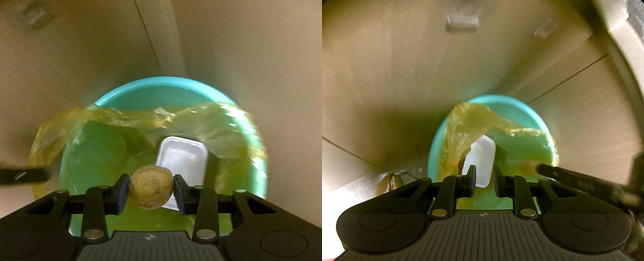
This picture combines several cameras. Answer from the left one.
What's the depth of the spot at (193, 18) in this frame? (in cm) 19.5 cm
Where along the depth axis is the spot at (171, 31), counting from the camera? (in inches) 9.6 in
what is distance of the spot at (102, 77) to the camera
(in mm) 277 mm
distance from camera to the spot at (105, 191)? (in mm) 95 mm
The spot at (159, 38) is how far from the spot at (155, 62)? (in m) 0.053 m
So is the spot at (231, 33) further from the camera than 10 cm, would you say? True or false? true
